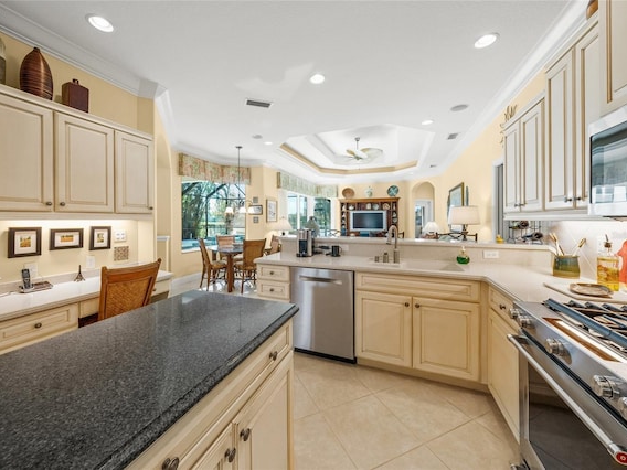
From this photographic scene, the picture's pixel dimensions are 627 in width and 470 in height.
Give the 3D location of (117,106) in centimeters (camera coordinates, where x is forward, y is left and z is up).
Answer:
(259, 195, 127)

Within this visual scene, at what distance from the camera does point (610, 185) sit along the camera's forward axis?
3.96 feet

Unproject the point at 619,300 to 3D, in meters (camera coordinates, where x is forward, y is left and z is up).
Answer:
(1.42, -1.48, -0.32)

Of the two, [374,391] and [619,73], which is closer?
[619,73]

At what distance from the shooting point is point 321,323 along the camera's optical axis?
262 centimetres

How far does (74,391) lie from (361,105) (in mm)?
3632

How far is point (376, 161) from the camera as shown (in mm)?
7568

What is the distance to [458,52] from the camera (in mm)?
2431

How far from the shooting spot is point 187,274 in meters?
5.36

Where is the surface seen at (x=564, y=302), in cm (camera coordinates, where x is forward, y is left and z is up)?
(142, -123, -33)

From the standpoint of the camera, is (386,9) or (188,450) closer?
(188,450)

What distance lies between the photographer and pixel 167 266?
15.1ft

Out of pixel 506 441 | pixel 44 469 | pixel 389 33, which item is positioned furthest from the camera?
pixel 389 33

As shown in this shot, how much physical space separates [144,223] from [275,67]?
2.08 metres

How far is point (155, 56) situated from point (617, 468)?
11.6 ft

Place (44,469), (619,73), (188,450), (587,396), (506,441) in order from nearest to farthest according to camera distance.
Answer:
(44,469)
(188,450)
(587,396)
(619,73)
(506,441)

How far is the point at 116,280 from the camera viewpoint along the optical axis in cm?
168

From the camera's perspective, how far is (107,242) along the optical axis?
256cm

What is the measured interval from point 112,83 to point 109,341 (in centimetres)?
276

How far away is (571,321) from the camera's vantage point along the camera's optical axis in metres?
1.19

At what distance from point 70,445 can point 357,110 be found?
3.84 metres

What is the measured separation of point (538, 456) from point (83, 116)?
11.5 feet

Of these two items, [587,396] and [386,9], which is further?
[386,9]
